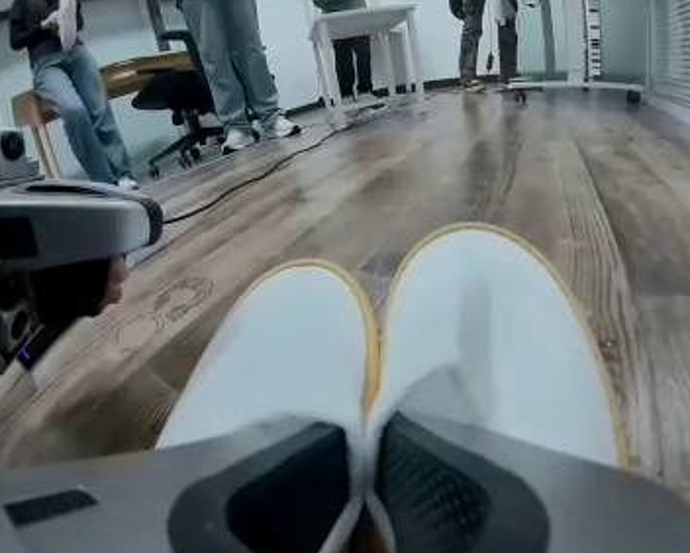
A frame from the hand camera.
Calculate the distance from the spot at (228, 175) to the spot at (406, 177). Measure in millimetres.
=> 556
ok so the spot at (406, 177) and the spot at (289, 163), which one is further away from the camera in this shot
=> spot at (289, 163)
Give the depth of the spot at (228, 175) relative to the camera. Measure in millimetres.
=> 760
Is the spot at (418, 22) nearer than 1000 millimetres to the camera or not?
=> no
What's the distance from my viewpoint to the spot at (208, 132), in millimetres?
=> 1511
I want to know how far the spot at (255, 153) is from the spot at (208, 132). Measure in millimetres.
=> 778
What's the camera depth reading for the spot at (255, 153), in millimetres?
=> 1003
How far away does the spot at (144, 365) sit from the point where this was shot, in millimetres?
=> 195
